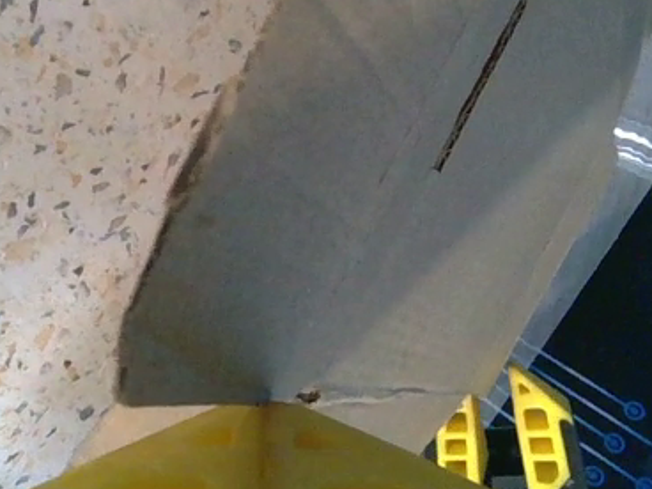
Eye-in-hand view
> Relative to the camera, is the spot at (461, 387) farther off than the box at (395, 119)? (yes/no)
Yes
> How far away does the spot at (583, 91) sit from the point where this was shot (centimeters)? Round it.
29 cm
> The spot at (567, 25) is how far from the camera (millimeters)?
233 mm
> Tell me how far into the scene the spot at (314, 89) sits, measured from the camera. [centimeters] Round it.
14 cm
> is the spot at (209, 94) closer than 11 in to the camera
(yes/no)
Yes
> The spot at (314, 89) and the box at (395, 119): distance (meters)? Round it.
0.04 m
